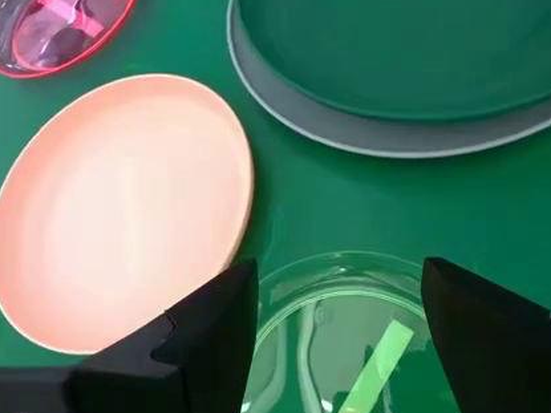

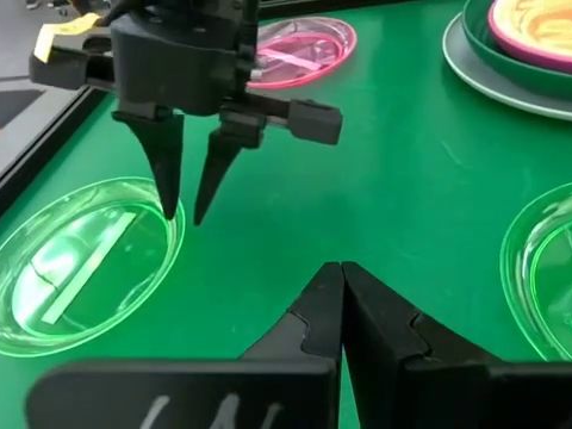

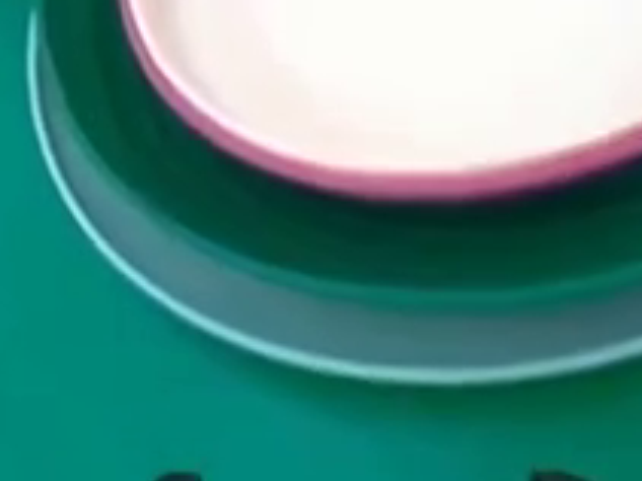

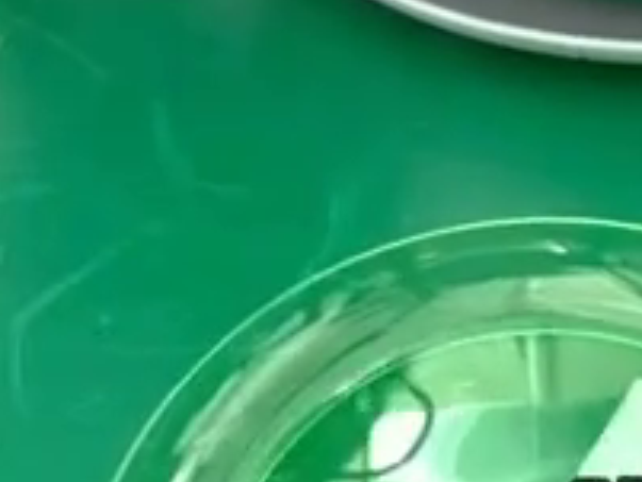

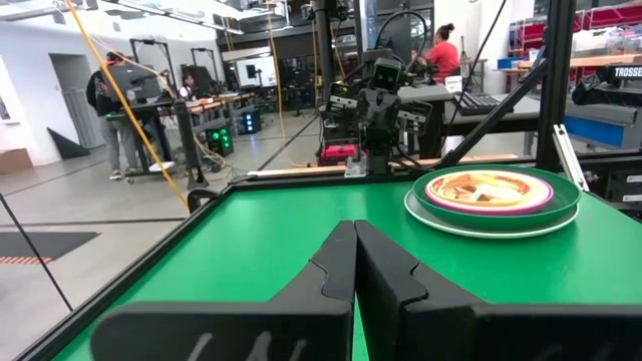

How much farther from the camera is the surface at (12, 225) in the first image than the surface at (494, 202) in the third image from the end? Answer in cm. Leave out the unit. 8.1
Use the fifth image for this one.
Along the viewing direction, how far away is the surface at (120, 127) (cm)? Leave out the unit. 432.4
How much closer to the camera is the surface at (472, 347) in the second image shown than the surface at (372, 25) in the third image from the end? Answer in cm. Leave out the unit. 19.0
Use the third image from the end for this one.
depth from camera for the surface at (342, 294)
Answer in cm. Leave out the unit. 21.5
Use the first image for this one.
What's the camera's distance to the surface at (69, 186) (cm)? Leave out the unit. 30.7
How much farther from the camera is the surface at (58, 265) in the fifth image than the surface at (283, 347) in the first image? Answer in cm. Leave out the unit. 222.8
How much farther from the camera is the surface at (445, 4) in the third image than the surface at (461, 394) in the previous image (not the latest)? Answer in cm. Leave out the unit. 4.6
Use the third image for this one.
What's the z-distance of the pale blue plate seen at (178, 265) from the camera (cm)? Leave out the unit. 24.4
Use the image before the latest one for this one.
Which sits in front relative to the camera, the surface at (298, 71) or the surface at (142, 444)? surface at (142, 444)
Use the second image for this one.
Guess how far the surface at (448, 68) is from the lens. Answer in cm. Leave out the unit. 37.3
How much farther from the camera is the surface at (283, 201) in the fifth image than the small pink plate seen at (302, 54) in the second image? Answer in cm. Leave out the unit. 27.3
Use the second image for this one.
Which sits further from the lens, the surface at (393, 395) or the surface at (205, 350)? surface at (205, 350)
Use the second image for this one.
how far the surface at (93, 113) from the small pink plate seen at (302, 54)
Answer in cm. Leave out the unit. 26.4
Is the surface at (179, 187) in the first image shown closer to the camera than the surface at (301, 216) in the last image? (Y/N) Y.
